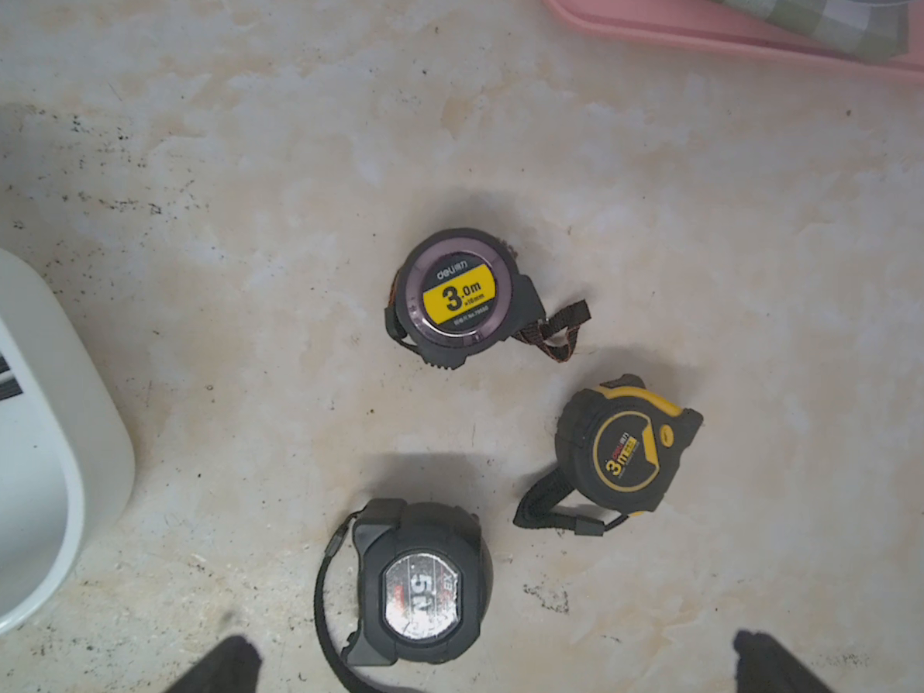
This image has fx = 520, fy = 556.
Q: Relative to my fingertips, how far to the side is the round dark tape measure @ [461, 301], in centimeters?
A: 2 cm left.
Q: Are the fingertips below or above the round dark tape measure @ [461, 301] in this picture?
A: Below.
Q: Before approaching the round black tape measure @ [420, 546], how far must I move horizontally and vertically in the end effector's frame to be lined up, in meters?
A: 0.04 m left; 0.10 m down.
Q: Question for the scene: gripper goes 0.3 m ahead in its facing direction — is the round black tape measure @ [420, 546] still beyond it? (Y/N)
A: N.
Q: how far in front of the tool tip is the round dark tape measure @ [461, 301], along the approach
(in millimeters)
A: 162 mm.
